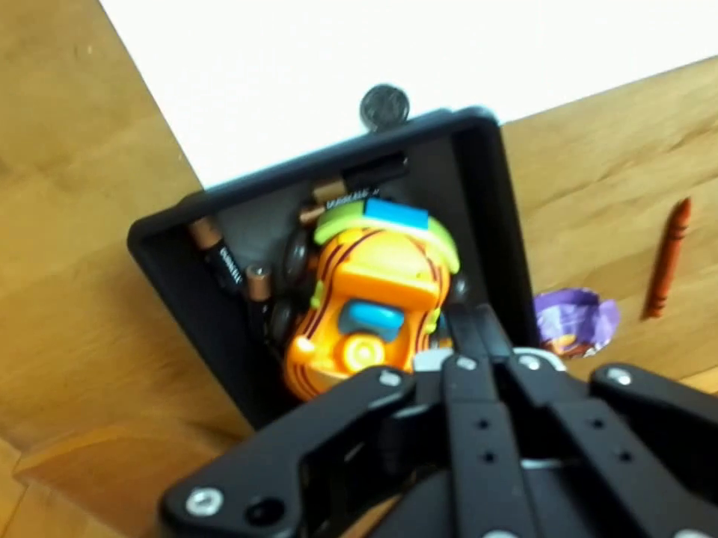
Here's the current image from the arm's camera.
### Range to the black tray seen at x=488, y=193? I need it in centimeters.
around 25.8 centimeters

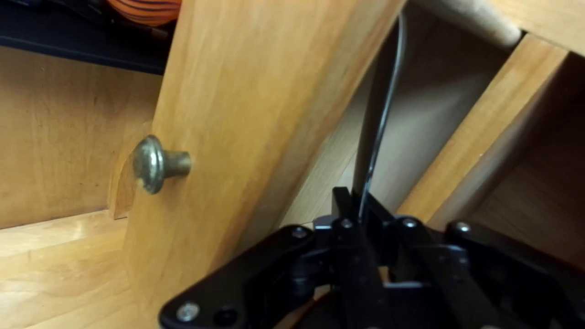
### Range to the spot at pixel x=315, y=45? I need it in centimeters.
around 8.3 centimeters

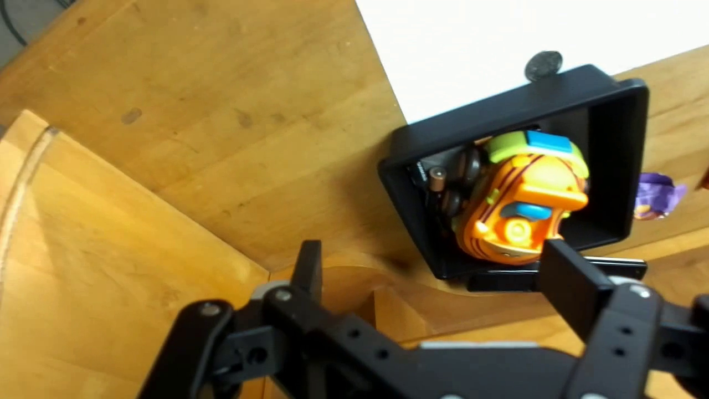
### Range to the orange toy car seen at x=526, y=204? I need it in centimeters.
around 28.8 centimeters

